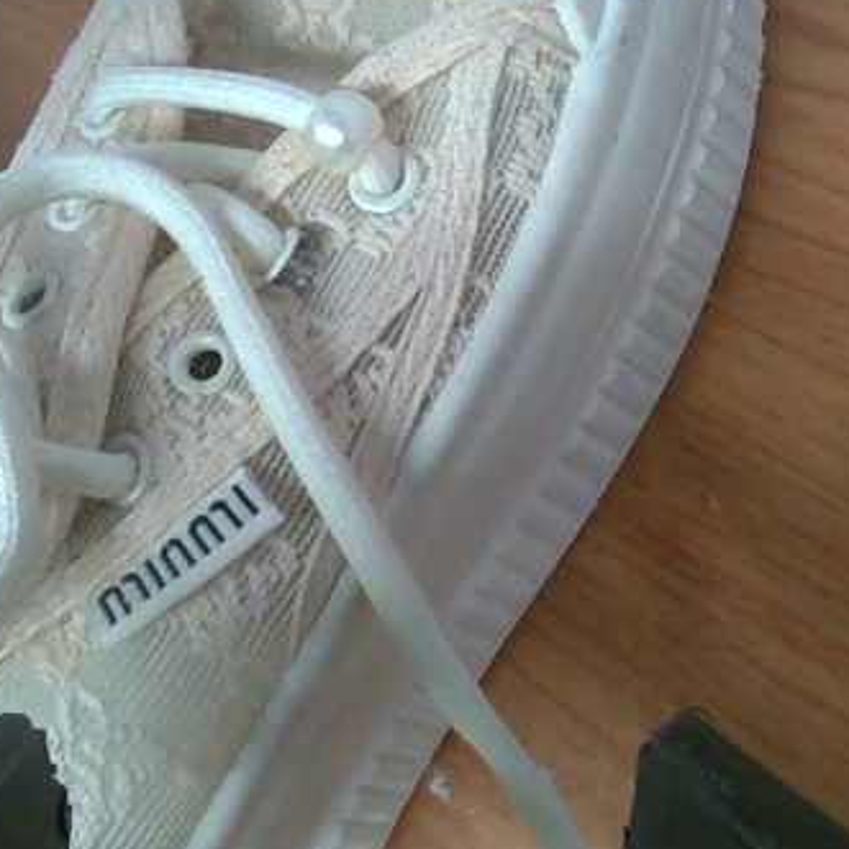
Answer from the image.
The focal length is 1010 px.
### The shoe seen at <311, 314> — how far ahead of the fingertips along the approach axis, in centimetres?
About 4.1 centimetres.

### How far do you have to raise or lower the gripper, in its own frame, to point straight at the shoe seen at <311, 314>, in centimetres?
3.1 centimetres up.

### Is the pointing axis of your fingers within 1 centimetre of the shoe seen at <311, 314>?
no

